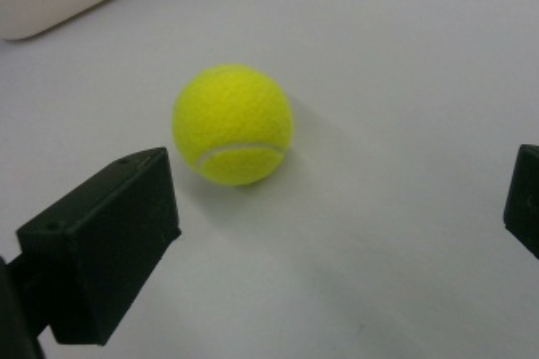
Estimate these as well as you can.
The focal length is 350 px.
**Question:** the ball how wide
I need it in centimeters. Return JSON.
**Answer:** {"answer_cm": 6.3}

